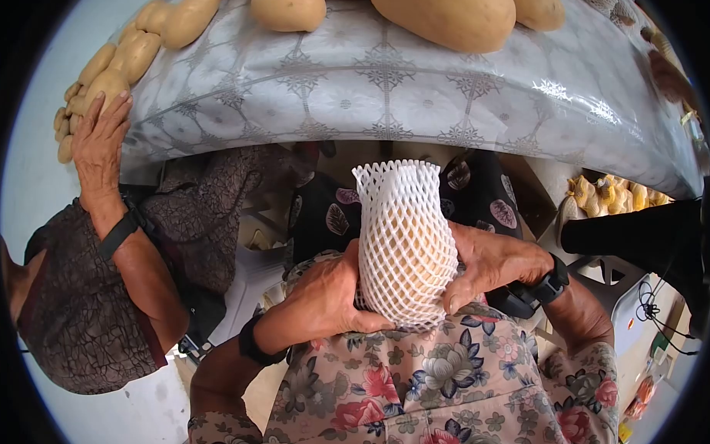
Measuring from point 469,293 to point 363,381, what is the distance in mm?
116

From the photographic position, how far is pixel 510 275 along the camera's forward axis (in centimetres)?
18.3

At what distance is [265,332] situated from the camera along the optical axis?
0.649 feet

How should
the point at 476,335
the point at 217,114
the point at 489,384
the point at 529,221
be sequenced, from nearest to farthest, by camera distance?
1. the point at 489,384
2. the point at 476,335
3. the point at 217,114
4. the point at 529,221

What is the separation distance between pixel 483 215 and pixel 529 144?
16.7 cm

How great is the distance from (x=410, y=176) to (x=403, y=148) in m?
0.744

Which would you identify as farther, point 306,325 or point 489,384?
point 306,325

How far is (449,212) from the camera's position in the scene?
410 mm

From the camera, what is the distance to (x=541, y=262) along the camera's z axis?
0.583 ft

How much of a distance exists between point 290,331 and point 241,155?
1.433ft

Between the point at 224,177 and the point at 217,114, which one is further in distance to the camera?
the point at 224,177

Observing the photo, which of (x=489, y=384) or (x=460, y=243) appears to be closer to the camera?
(x=489, y=384)

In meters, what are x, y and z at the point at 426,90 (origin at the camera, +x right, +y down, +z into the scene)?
(0.069, -0.128, 0.197)

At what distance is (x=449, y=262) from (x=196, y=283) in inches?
16.95

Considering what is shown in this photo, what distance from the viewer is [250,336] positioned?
0.665 ft

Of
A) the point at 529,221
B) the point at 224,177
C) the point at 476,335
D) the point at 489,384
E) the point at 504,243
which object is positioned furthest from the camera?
the point at 529,221

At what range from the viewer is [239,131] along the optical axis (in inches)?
10.53

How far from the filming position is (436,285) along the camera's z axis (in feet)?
0.595

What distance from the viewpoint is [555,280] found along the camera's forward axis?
0.173 meters

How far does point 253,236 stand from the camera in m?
0.989

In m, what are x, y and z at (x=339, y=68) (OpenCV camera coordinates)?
(-0.015, -0.145, 0.190)

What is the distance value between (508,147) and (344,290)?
0.812ft

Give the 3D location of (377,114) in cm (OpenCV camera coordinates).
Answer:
(2.3, -11.2, 22.9)
